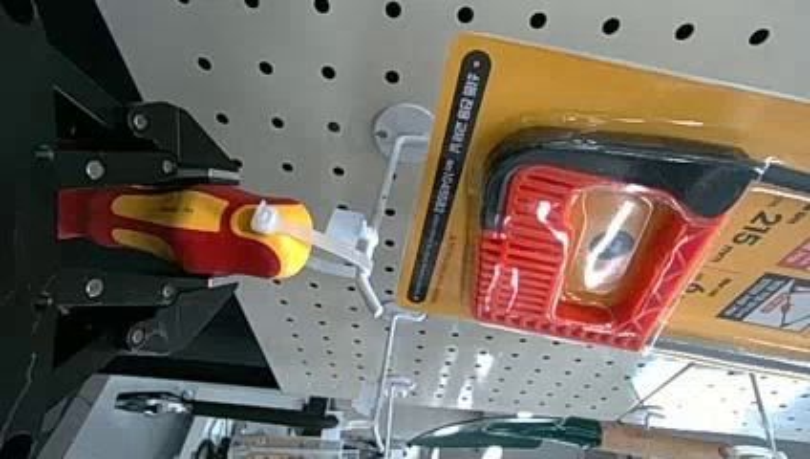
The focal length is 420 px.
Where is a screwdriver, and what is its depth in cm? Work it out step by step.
Location: (201, 230)
Endpoints: (182, 268), (186, 189)
Size in pixels = √((186 - 182)² + (268 - 189)²) = 79 px
Real size ≈ 2.4 cm
Distance from the camera = focal length · real size / size in pixels = 420 · 2.4 / 79 = 12.8 cm
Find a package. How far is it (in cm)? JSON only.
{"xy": [516, 259], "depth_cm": 14.5}
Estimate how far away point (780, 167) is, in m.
0.12
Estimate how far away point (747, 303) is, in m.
0.16
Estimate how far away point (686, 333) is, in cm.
17.6
